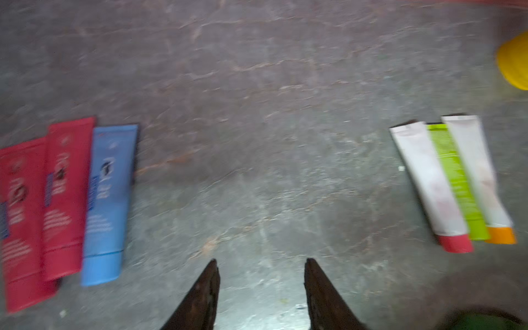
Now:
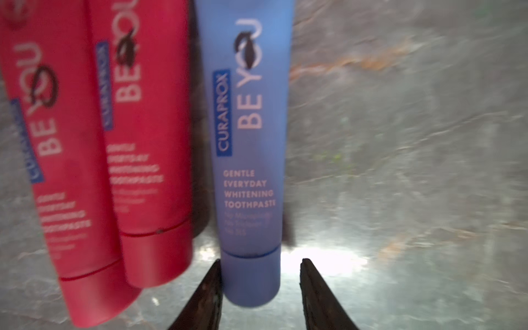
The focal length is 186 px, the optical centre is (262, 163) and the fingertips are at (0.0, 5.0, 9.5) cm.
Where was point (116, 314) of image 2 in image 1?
[36, 301]
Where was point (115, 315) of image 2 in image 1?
[36, 301]
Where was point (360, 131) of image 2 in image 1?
[178, 187]
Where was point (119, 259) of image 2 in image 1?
[43, 270]
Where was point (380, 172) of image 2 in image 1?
[193, 204]
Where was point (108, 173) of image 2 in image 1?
[43, 225]
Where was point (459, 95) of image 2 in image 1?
[221, 165]
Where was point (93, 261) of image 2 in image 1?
[28, 270]
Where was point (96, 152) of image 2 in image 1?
[40, 217]
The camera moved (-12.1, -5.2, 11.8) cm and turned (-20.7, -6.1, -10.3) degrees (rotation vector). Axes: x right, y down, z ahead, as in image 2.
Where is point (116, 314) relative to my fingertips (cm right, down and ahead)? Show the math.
In image 1: (36, 301)
Lens distortion: small
Corrected for the turn = (36, 301) rotated by (20.7, 6.1, 10.3) degrees = (93, 178)
Shift in y = 178 - 314 = -136 px
Pixels from centre = 178 - 163 = 15 px
Depth = (focal length · move down - pixels from centre · move ahead) / shift = (186 · (-5.2) - 15 · 11.8) / (-136) = (-967.2 - 177) / (-136) = -1144.2 / (-136) = 8.4 cm
Right of the camera ≈ -6.6 cm
Down from the camera ≈ 6.4 cm
From the fingertips = (right, down, depth) - fingertips = (-6.6, 6.4, 8.4) - (0.0, 5.0, 9.5) = (-6.6, 1.4, -1.1) cm
Would the fingertips close on that exact spot? no
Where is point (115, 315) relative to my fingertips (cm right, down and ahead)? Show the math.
In image 1: (36, 301)
Lens distortion: small
Corrected for the turn = (36, 301) rotated by (20.7, 6.1, 10.3) degrees = (93, 178)
Shift in y = 178 - 315 = -137 px
Pixels from centre = 178 - 163 = 15 px
Depth = (focal length · move down - pixels from centre · move ahead) / shift = (186 · (-5.2) - 15 · 11.8) / (-137) = (-967.2 - 177) / (-137) = -1144.2 / (-137) = 8.4 cm
Right of the camera ≈ -6.7 cm
Down from the camera ≈ 6.5 cm
From the fingertips = (right, down, depth) - fingertips = (-6.7, 6.5, 8.4) - (0.0, 5.0, 9.5) = (-6.7, 1.5, -1.1) cm
Would the fingertips close on that exact spot? no
